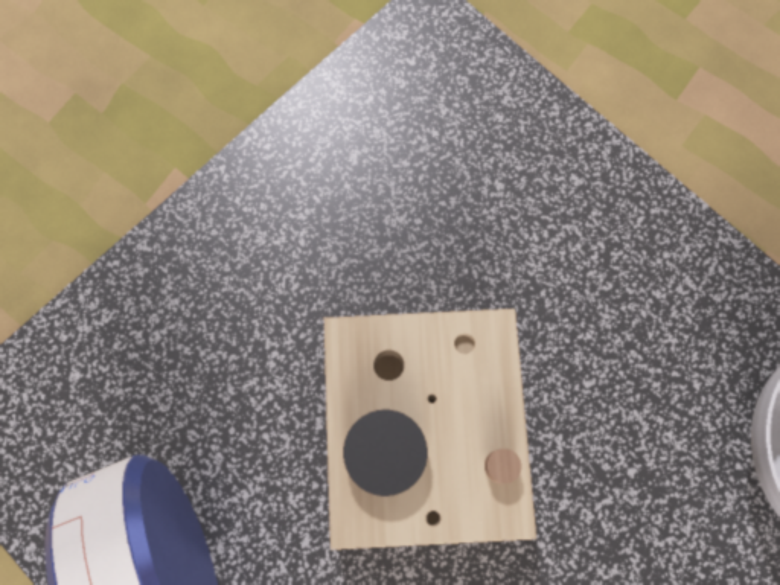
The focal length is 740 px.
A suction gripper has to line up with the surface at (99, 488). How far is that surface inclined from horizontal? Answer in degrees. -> 51°
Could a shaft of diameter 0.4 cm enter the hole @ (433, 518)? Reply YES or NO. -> YES
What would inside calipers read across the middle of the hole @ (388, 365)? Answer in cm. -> 1.3 cm
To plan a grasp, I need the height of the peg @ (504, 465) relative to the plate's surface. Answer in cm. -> 1.1 cm
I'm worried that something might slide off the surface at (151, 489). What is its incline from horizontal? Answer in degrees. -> 90°
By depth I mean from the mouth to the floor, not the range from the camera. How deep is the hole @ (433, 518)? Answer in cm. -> 0.9 cm
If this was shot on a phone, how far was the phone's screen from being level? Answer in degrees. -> 14°
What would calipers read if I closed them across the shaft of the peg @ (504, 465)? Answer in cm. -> 1.4 cm
